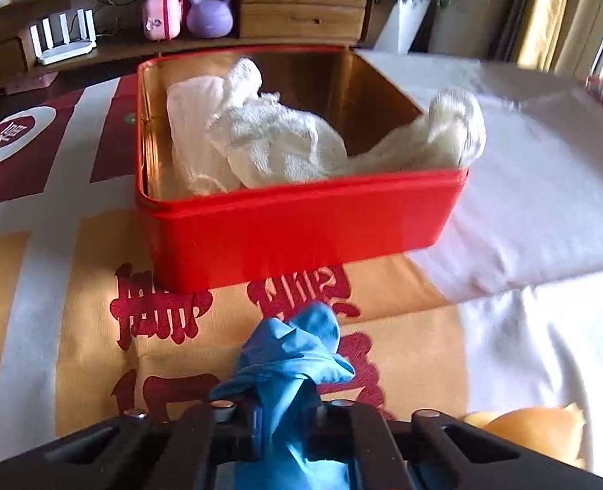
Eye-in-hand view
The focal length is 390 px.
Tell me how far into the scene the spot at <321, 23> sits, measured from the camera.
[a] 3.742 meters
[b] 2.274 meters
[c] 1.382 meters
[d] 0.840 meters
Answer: c
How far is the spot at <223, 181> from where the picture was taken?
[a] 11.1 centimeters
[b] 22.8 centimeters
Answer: b
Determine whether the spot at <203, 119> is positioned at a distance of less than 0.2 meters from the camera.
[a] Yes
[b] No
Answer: b
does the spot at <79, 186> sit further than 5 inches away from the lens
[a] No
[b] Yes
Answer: b
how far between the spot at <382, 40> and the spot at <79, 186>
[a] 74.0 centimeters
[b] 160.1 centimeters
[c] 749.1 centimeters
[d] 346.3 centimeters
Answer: b
